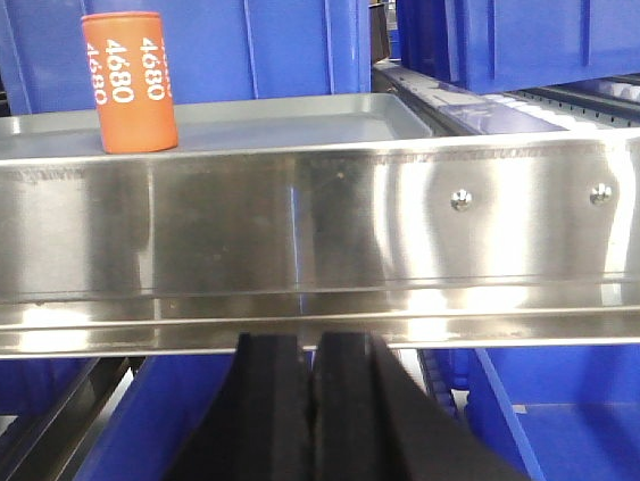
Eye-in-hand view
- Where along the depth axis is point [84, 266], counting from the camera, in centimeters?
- 25.6 cm
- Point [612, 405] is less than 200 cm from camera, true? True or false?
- True
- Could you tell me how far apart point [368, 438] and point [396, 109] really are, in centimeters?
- 35.3 cm
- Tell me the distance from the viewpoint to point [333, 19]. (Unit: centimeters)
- 47.6 cm
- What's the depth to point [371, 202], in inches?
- 9.5 in
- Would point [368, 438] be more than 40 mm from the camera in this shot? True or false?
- True
